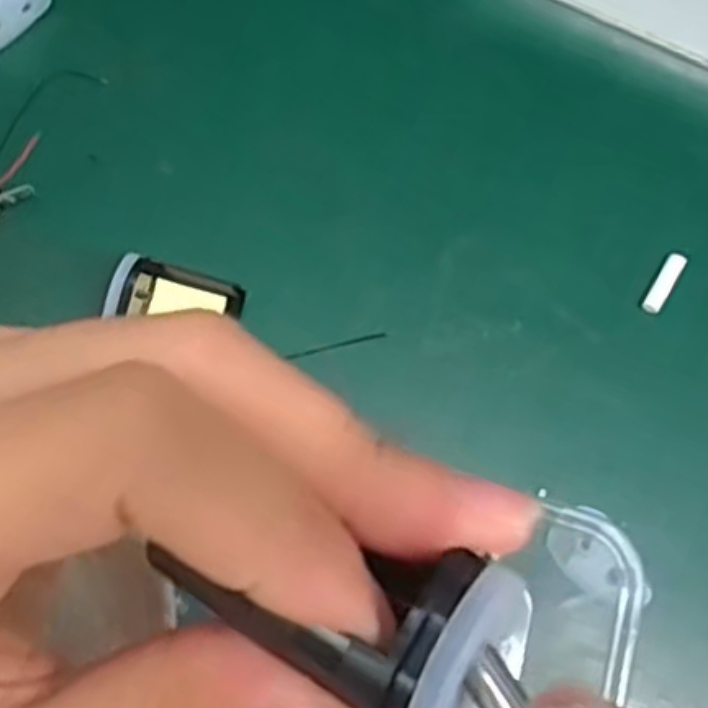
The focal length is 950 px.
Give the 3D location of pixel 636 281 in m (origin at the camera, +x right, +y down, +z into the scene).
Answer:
(0.098, -0.026, 0.337)

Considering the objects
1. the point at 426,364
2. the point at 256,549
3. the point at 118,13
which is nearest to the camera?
the point at 256,549

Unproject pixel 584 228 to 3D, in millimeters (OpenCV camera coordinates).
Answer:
(82, -45, 341)

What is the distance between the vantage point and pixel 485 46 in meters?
0.363

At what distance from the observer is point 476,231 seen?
0.341 meters

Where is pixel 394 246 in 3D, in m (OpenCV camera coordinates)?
(0.014, -0.039, 0.341)

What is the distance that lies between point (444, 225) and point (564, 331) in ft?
0.184

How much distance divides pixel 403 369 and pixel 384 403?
0.57 inches

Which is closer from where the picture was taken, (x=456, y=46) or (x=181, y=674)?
(x=181, y=674)

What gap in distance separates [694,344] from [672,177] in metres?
0.062

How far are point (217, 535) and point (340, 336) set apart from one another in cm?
23.0

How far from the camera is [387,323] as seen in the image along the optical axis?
331mm

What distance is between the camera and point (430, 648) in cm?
10.5

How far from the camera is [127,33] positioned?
1.184 ft

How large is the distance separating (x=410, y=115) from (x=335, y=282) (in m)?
0.074

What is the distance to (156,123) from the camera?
0.352m

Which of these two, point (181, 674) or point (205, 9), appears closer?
point (181, 674)

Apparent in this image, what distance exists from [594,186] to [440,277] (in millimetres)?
66

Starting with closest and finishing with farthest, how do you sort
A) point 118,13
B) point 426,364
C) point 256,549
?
point 256,549 < point 426,364 < point 118,13

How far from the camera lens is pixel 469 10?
0.368 meters

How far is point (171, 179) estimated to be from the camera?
1.138 ft

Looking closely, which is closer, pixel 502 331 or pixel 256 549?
pixel 256 549

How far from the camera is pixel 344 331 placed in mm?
330
